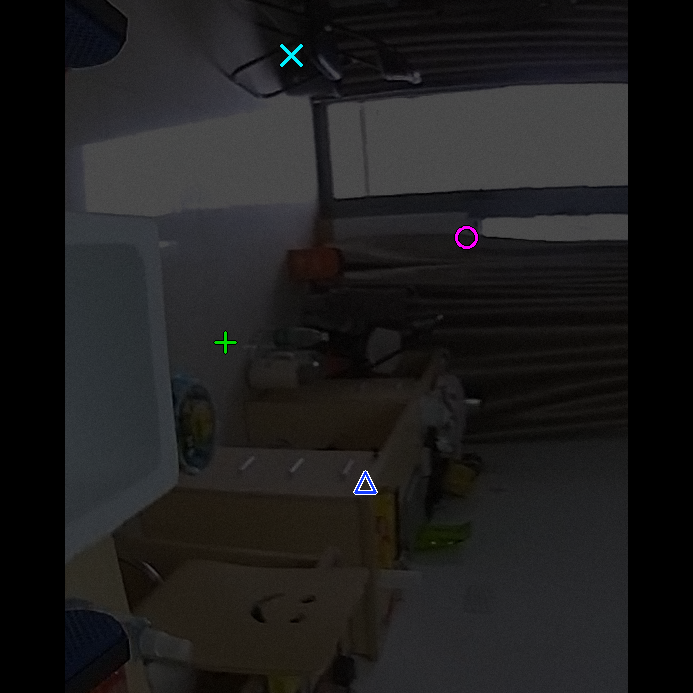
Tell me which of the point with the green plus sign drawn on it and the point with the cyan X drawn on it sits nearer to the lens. point with the green plus sign drawn on it
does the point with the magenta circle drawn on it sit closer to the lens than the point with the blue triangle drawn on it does no
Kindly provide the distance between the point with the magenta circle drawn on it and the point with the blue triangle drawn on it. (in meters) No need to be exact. 2.1
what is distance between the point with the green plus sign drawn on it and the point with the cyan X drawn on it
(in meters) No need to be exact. 1.6
